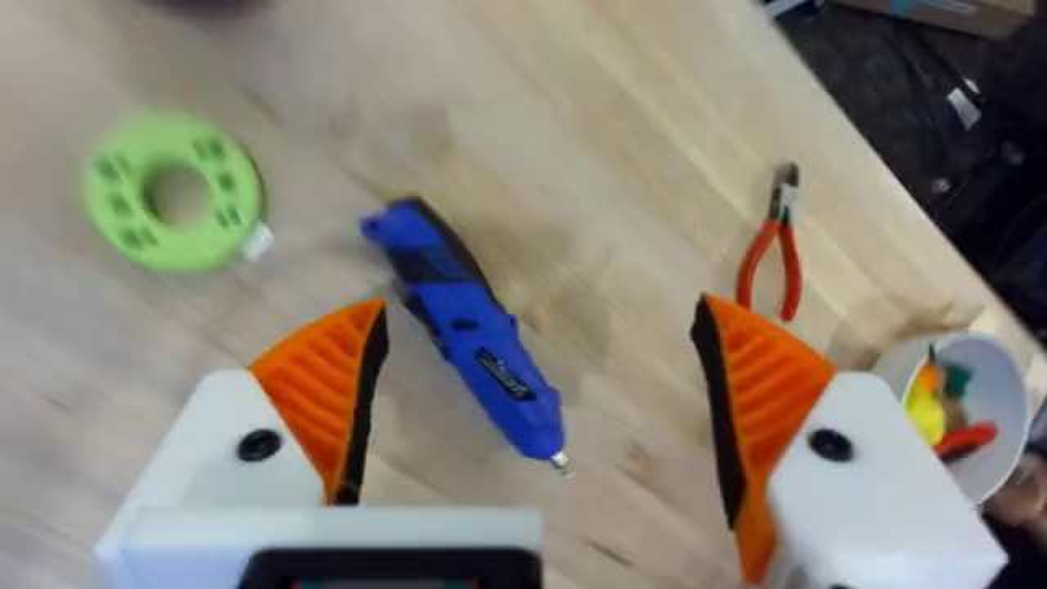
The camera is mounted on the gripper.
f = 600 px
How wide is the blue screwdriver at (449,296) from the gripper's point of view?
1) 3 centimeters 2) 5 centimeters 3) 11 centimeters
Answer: 2)
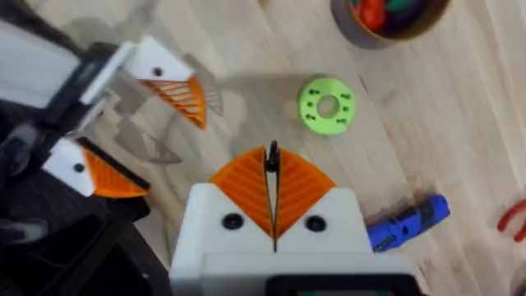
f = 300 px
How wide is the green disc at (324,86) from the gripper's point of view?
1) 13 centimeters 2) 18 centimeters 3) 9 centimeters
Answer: 3)
